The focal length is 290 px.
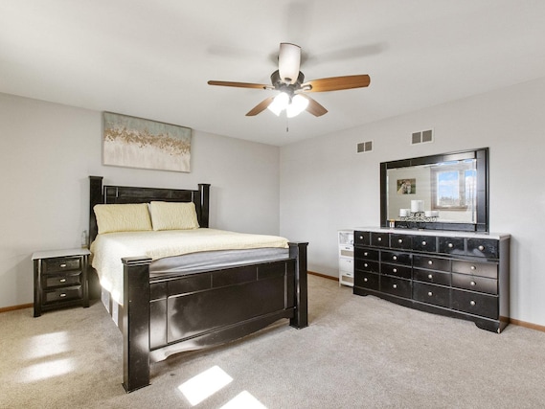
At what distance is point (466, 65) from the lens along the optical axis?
268cm

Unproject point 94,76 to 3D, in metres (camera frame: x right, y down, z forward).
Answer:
(-1.81, -1.31, 2.93)

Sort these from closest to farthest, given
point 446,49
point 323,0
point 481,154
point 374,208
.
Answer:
point 323,0 → point 446,49 → point 481,154 → point 374,208

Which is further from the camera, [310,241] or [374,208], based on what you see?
[310,241]

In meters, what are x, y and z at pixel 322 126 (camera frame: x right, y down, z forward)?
(0.82, -1.27, 4.68)

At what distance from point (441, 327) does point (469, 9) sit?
9.06ft

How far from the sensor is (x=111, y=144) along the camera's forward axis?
4.04 metres

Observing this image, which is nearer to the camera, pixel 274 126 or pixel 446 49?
pixel 446 49

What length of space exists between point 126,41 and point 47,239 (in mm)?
2744

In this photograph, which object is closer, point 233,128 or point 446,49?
point 446,49

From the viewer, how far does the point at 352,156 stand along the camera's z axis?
470cm

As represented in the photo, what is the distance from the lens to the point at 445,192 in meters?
3.61

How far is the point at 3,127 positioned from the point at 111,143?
111cm

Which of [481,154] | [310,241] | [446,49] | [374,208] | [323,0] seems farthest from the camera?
[310,241]

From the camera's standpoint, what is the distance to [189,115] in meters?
4.14

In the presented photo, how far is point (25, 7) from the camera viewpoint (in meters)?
1.94

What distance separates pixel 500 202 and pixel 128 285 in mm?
3752

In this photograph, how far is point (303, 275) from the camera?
9.29ft

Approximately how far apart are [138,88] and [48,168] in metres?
1.61

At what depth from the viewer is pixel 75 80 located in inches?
120

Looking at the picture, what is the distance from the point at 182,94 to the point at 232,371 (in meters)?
2.93

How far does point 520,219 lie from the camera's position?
119 inches

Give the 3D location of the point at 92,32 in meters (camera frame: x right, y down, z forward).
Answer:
(-1.38, -1.32, 2.21)
